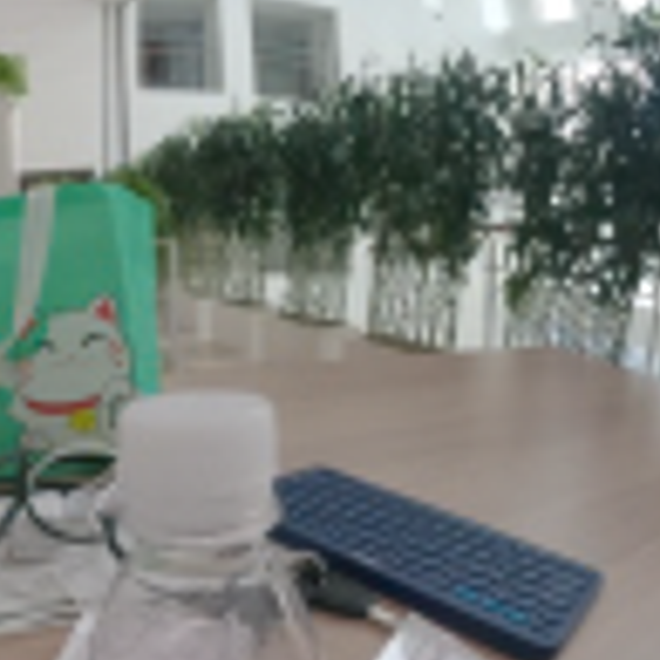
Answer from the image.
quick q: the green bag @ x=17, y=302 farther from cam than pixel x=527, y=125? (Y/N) N.
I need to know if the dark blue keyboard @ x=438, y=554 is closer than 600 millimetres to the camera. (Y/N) Y.
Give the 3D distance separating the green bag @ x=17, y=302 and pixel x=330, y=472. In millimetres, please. 299 millimetres.
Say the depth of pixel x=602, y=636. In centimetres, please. 30 centimetres.
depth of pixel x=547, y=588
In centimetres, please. 33 centimetres.
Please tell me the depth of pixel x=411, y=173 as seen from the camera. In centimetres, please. 292 centimetres.
